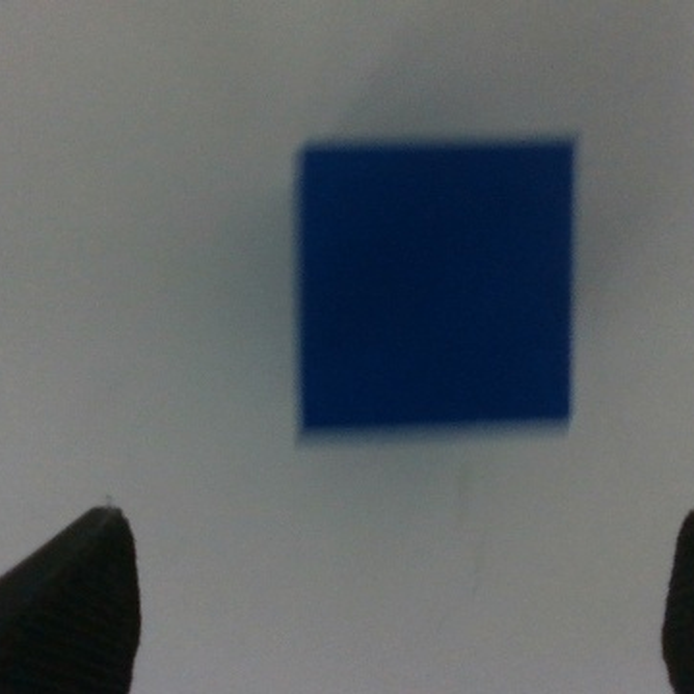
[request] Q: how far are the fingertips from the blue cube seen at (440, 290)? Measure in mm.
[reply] It measures 54 mm.
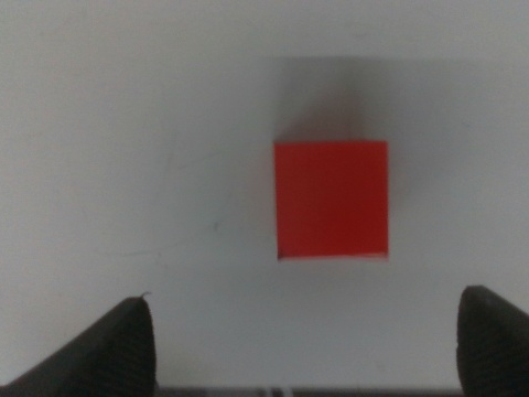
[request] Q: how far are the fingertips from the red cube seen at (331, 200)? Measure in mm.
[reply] It measures 89 mm.
